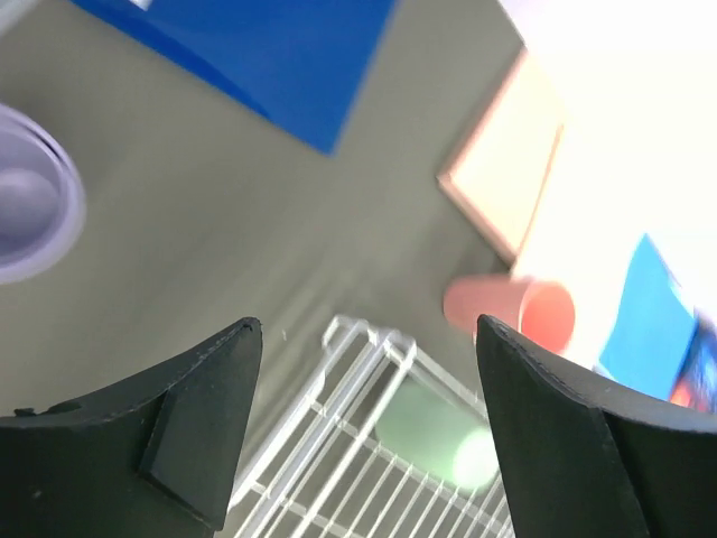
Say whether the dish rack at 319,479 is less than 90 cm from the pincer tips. Yep.
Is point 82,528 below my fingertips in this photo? Yep.
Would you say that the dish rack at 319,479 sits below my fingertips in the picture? Yep.
